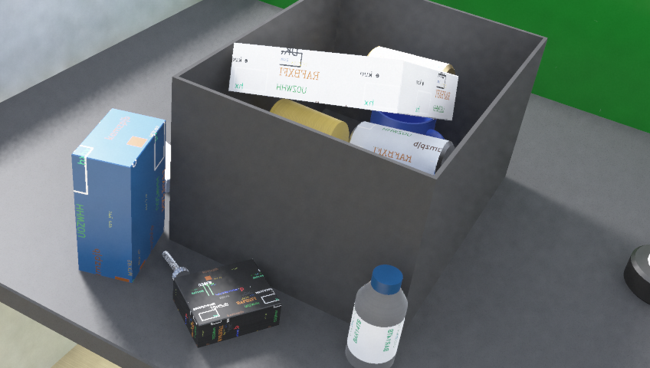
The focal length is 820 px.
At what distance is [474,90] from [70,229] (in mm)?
568

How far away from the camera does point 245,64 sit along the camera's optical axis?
0.916 meters

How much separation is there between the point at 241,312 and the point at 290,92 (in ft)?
0.792

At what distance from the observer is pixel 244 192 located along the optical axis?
0.884m

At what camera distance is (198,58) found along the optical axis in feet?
4.475

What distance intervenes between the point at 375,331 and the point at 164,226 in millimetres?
315

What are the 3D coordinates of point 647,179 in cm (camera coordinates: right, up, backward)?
(48.4, 0.6, -122.8)

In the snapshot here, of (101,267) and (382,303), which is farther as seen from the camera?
(101,267)

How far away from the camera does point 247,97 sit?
1.018m

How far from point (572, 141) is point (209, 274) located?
0.676m

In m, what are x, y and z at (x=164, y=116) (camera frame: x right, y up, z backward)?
(-0.236, 0.100, -1.204)

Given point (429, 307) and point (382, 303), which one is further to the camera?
point (429, 307)

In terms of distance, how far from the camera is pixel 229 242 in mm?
932

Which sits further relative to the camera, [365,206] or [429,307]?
[429,307]

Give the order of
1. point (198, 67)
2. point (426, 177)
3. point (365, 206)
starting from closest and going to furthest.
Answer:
point (426, 177) < point (365, 206) < point (198, 67)

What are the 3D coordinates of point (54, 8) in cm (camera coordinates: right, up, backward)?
(-41.0, 26.5, -123.8)

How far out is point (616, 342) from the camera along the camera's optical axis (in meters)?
0.932

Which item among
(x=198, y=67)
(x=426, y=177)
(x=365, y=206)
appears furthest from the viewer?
(x=198, y=67)

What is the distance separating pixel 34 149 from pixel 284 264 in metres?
0.415

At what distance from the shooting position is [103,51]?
1.342 metres

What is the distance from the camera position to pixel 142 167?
859mm

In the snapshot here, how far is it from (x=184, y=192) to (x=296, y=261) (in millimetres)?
152

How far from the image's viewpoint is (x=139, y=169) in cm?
84.8
